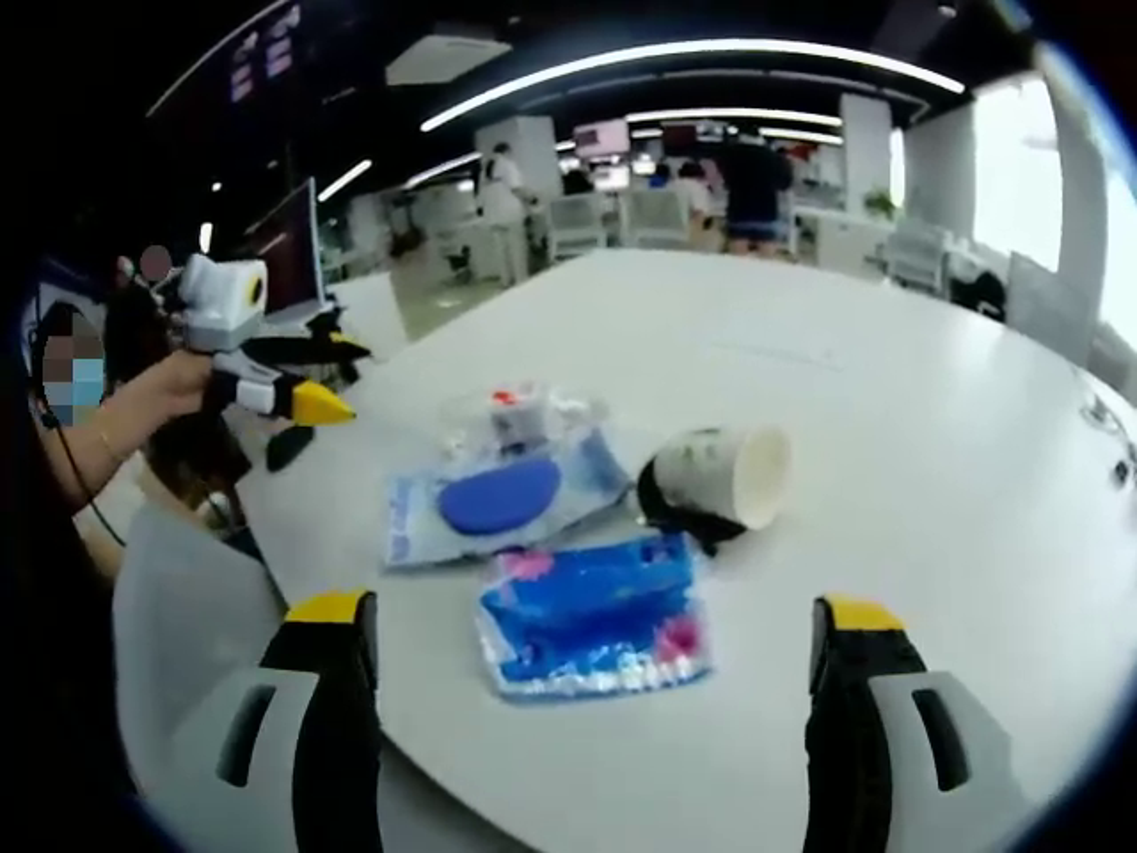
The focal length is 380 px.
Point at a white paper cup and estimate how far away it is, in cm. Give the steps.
Position in the image: (720, 471)
Edges: (722, 430), (722, 516)
Span in the image = 516 − 430 = 86 px
Physical span ≈ 5.4 cm
Depth = focal length × physical span / span in the image = 380 × 5.4 / 86 = 23.9 cm
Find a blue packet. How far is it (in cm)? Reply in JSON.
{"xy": [594, 621], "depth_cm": 20.4}
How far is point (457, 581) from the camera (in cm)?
25.6
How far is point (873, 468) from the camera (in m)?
0.278
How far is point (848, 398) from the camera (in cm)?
36.4
